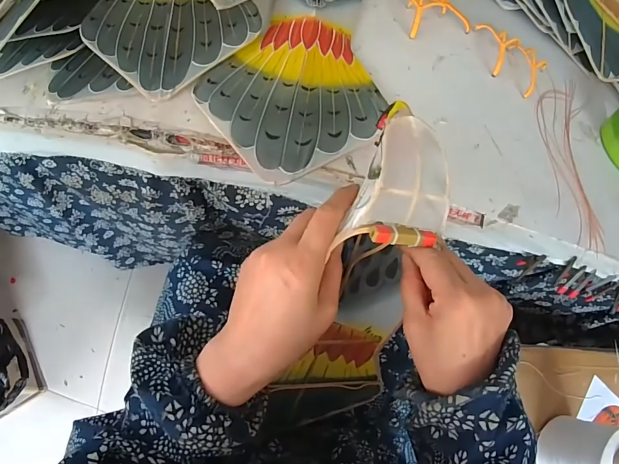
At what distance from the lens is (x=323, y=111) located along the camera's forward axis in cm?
40.2

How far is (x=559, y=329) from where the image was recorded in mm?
813

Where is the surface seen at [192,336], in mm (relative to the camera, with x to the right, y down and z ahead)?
(-102, 90, 332)

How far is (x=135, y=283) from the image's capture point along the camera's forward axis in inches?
45.63

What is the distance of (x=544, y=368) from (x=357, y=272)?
0.49 m

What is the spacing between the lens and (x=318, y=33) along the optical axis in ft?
1.39

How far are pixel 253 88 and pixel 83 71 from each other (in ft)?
0.69

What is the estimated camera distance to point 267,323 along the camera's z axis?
0.26 m

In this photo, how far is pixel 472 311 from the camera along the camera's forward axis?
238mm

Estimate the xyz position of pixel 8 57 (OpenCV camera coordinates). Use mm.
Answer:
(-397, -250, 393)

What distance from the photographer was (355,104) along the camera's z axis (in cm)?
41.2

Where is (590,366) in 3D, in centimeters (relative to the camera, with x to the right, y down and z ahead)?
(55.8, 24.5, 61.9)

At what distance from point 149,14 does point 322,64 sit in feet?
0.68

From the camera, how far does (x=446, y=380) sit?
251 millimetres

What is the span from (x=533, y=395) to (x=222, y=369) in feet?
1.91

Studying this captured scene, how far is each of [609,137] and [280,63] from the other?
0.48 meters

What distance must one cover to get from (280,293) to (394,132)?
131 millimetres

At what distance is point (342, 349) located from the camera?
0.40 m
